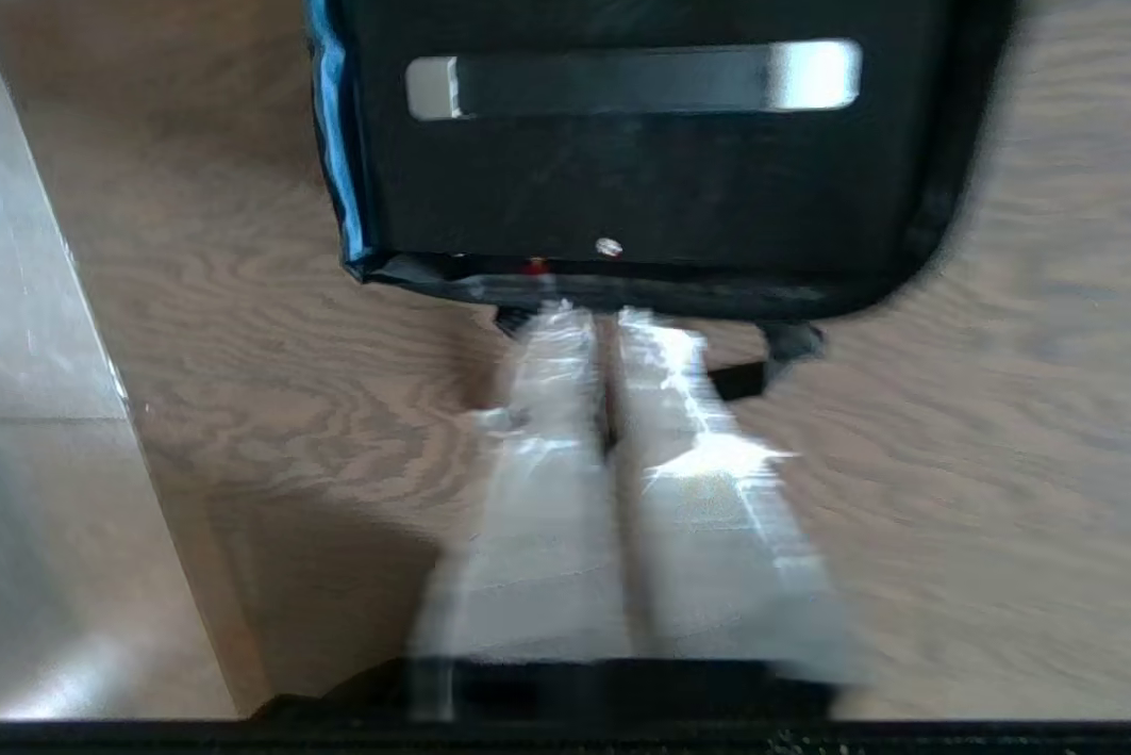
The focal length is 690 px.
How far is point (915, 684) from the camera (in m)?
0.538
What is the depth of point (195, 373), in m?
0.655
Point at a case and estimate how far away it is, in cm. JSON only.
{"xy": [633, 180], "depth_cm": 31.9}
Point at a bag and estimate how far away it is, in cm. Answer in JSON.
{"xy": [930, 200], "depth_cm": 28.0}
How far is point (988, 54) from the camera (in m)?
0.247
